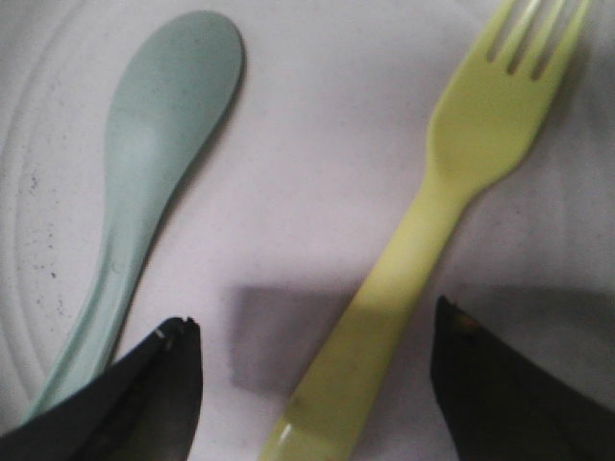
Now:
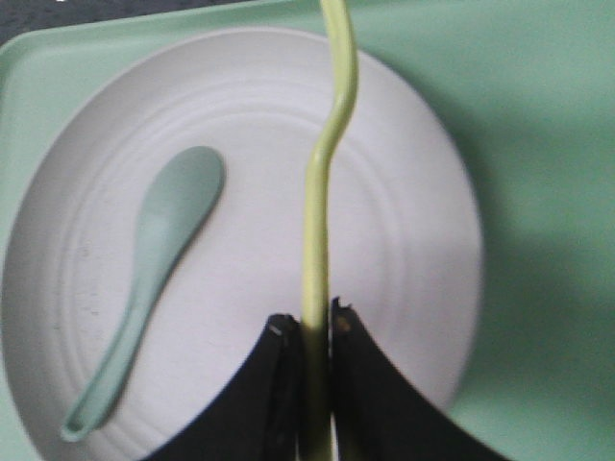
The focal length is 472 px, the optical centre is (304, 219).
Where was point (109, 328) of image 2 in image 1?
[75, 294]
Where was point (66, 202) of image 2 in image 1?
out of view
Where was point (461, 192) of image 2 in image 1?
out of view
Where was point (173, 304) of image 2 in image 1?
[171, 260]
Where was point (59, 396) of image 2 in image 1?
out of view
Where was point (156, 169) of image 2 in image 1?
[135, 49]
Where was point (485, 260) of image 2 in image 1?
out of view
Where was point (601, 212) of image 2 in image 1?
out of view
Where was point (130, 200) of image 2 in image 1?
[97, 100]
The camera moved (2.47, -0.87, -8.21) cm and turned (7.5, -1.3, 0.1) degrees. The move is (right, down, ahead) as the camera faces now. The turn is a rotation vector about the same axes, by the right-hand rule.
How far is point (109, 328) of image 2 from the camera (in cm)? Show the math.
In image 1: (75, 294)
Lens distortion: small
Without the rotation = (75, 294) rotated by (-7.5, 1.3, -0.1) degrees = (82, 358)
Shift in y = 358 - 328 = 30 px
Pixels from centre = 358 - 219 = 139 px
Depth = (focal length * move down - pixels from centre * move ahead) / shift = (472 * (-0.87) - 139 * (-8.21)) / 30 = (-410.64 - (-1141.19)) / 30 = 730.55 / 30 = 24.4 cm
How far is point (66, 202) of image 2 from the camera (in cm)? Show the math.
In image 1: out of view, so can't triangulate
Estimated depth ≈ 24.6 cm
